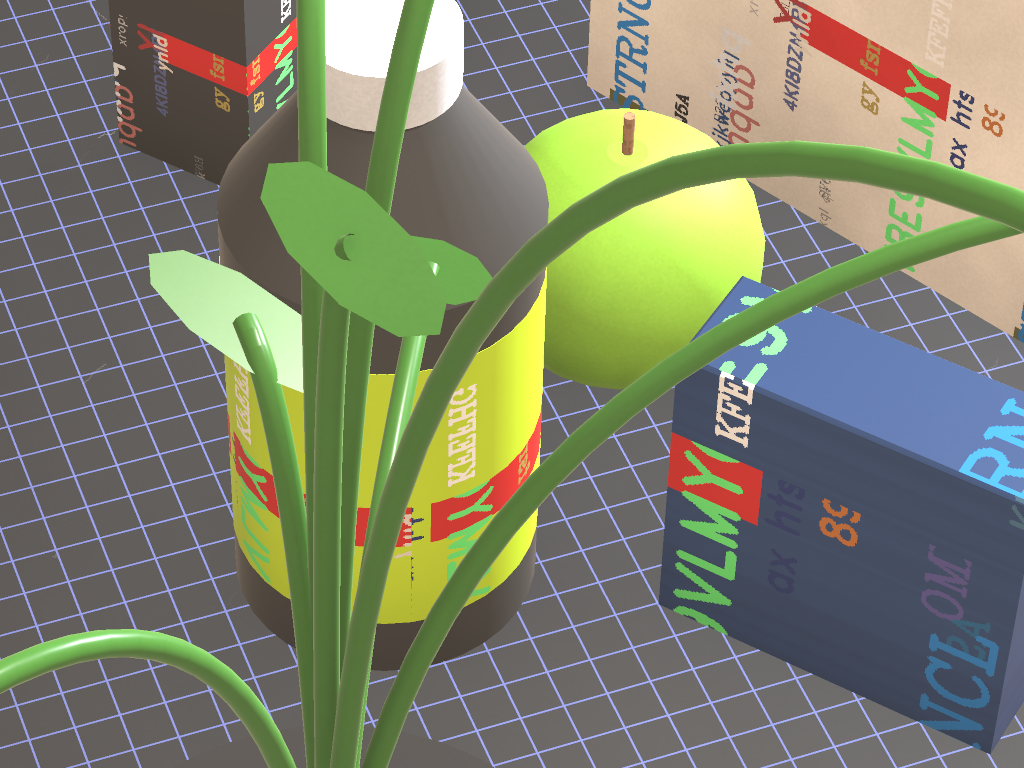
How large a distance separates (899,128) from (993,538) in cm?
14.1

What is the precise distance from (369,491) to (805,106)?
170 mm

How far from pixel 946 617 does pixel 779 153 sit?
32.1 centimetres

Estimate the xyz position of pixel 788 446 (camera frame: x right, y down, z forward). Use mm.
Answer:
(54, 12, 693)

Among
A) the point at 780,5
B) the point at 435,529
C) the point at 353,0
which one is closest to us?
the point at 353,0

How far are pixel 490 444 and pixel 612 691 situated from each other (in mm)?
66

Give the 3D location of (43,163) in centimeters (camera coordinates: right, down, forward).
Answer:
(-11.0, -5.2, 83.9)

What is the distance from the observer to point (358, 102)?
645mm

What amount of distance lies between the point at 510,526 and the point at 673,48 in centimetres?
32.6

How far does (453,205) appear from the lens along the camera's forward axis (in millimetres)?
660

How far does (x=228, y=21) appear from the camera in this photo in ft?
2.606

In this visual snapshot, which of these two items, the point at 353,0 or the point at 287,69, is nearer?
the point at 353,0

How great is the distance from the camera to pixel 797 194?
2.714 ft

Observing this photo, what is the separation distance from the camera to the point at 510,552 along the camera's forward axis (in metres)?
0.727

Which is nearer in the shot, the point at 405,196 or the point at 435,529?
the point at 405,196

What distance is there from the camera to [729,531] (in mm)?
719

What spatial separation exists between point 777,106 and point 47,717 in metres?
0.222

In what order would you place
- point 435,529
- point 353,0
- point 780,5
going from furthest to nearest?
point 780,5, point 435,529, point 353,0

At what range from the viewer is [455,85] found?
0.653 metres

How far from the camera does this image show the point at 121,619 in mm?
742

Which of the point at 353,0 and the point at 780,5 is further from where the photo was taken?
the point at 780,5

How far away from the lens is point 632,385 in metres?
0.508

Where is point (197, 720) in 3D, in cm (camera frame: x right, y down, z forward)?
(-6.4, 6.8, 72.3)
